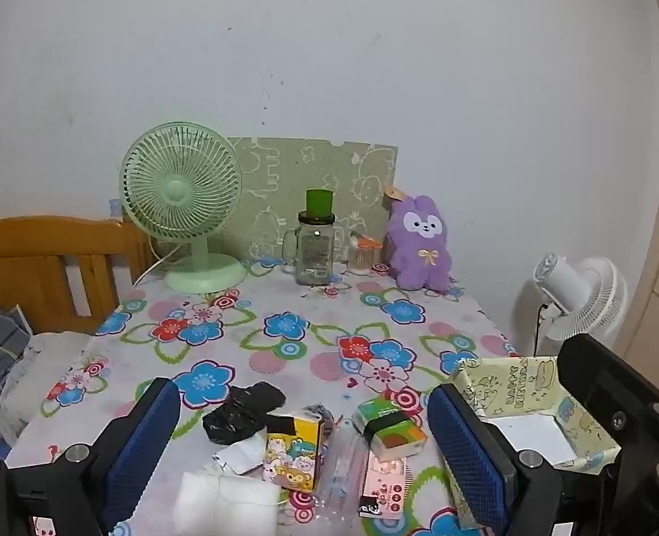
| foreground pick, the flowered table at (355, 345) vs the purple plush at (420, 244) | flowered table |
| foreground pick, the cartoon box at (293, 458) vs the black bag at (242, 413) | cartoon box |
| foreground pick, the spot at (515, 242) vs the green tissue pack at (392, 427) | green tissue pack at (392, 427) |
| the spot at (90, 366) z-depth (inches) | 15.4 |
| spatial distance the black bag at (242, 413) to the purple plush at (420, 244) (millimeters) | 506 |
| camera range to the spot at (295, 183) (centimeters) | 75.4 |
